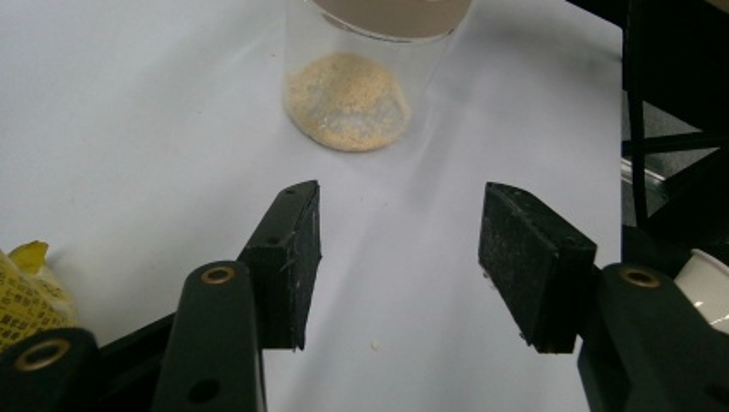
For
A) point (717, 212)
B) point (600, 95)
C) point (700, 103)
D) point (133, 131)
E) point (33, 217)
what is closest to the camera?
point (33, 217)

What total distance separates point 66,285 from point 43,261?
0.042 feet

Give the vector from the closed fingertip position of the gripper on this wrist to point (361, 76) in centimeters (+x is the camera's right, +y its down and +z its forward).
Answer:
(-1.1, -6.4, 4.9)

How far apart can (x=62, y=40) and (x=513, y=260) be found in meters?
0.256

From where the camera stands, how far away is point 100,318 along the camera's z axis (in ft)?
0.482

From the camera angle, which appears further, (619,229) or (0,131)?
(619,229)

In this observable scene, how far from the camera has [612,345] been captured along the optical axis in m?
0.065

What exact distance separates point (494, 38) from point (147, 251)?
0.926 feet

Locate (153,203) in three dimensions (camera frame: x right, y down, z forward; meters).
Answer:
(-0.099, -0.001, 0.174)

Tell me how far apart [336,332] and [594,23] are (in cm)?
35.7

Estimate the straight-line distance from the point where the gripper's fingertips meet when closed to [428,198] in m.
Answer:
0.101

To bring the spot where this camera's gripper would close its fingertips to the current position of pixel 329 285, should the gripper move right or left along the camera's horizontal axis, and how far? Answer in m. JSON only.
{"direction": "left", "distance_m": 0.026}

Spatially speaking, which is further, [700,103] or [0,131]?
[700,103]

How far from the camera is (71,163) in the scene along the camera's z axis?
17.3cm

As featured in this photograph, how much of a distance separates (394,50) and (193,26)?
152 millimetres

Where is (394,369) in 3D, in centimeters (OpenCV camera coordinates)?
(1.3, 7.2, 16.3)

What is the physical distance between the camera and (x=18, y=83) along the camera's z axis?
0.612 ft

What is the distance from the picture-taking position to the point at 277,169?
0.647 ft

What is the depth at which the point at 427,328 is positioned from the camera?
17.5 cm

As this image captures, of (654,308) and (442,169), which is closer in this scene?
(654,308)

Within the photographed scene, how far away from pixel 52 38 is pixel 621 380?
0.285 metres

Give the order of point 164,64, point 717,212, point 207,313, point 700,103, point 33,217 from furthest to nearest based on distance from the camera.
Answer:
1. point 700,103
2. point 717,212
3. point 164,64
4. point 33,217
5. point 207,313

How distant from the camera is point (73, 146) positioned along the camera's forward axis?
178 mm

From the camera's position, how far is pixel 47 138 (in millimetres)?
177

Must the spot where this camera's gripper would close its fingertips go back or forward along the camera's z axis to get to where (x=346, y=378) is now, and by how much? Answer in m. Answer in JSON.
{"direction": "forward", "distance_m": 0.043}

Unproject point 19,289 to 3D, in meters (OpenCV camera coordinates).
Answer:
(-0.075, 0.018, 0.080)

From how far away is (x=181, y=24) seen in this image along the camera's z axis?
230mm
